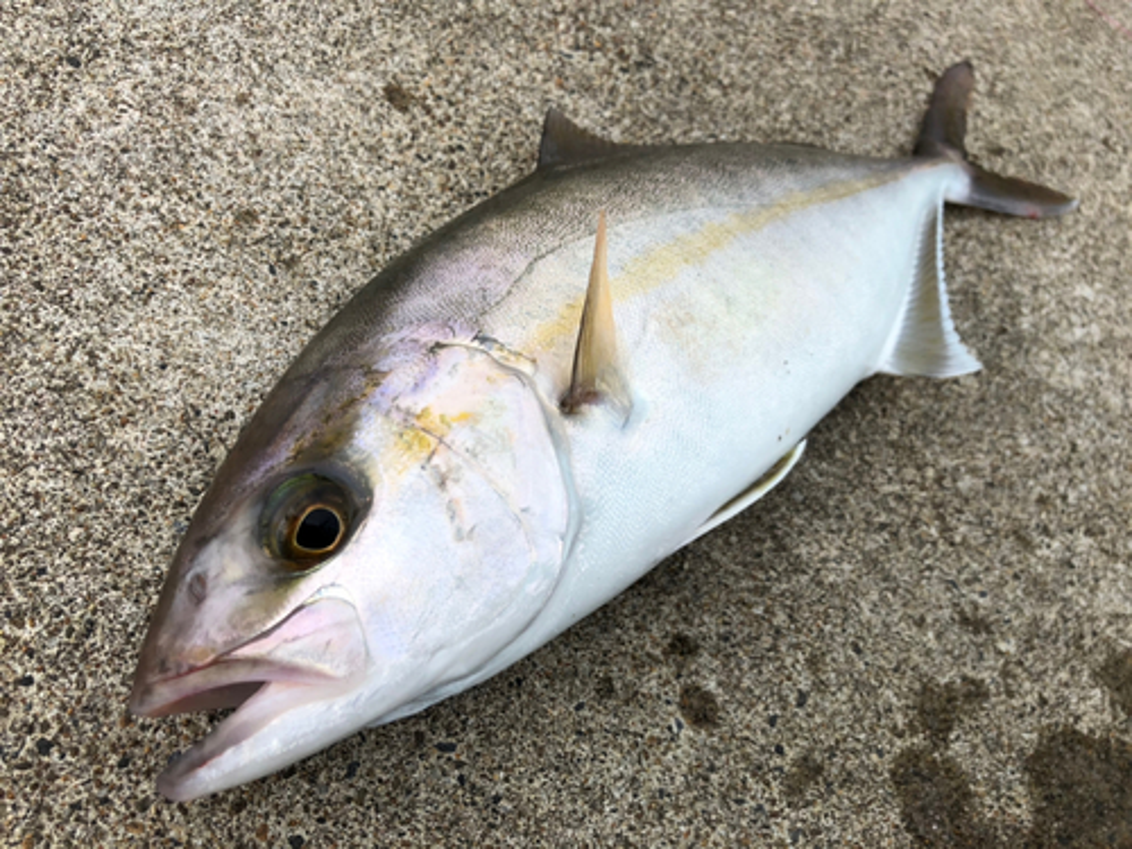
Relative to the camera, the fish sits at a depth of 0.297 m.
Along the camera's viewing axis, the point at (612,621) is 0.397 m out.
The point at (109,401) appears at a camera distance of 0.381 m.
